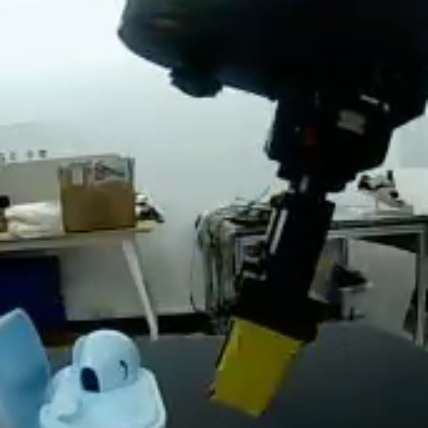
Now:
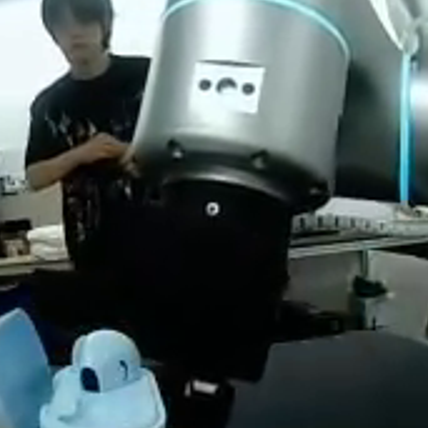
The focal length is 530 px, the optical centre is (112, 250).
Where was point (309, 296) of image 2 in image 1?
hidden
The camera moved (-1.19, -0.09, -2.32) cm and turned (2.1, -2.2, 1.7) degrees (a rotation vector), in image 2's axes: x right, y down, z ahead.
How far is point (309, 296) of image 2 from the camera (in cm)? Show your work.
Match in image 1: hidden, so can't triangulate
Estimated depth ~ 302.3 cm
